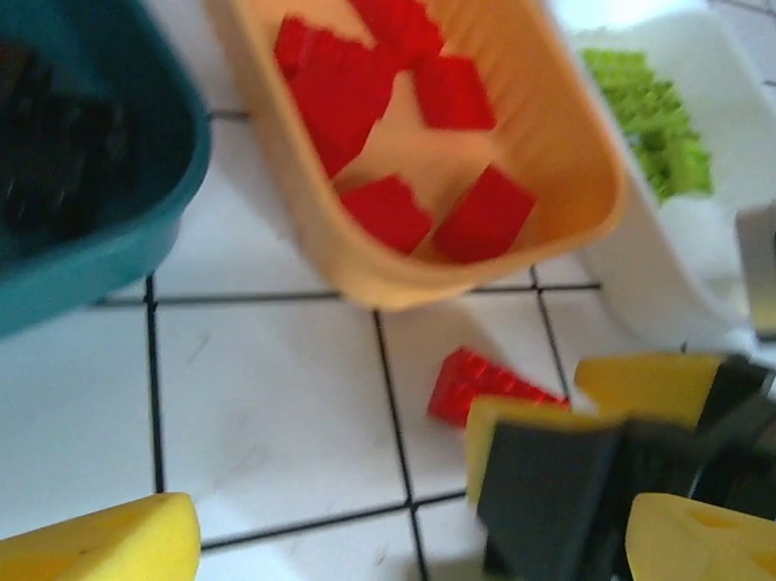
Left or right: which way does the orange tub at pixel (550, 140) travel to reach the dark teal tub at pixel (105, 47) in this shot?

left

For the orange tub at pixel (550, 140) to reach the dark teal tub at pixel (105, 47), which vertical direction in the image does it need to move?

up

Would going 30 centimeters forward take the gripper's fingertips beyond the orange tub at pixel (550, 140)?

yes

